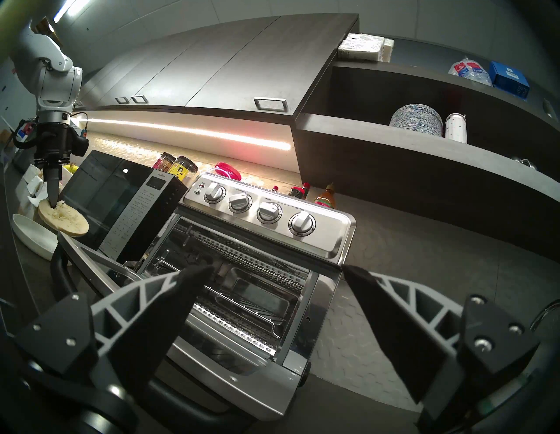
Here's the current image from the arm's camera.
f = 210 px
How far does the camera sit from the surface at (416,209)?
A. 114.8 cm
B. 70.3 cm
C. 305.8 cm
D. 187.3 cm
B. 70.3 cm

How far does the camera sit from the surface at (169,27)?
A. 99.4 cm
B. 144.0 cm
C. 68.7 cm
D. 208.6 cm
D. 208.6 cm

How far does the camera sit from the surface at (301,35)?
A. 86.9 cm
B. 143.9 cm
A. 86.9 cm

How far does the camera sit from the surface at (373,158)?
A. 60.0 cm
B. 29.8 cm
A. 60.0 cm

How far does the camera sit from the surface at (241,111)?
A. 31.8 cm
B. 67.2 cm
B. 67.2 cm

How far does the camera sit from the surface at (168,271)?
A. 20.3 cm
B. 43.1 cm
B. 43.1 cm

